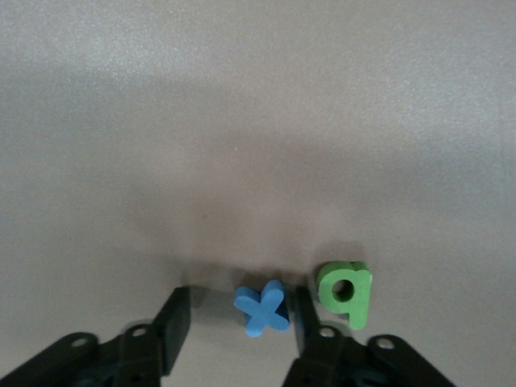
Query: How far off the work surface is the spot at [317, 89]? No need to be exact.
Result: 0 cm
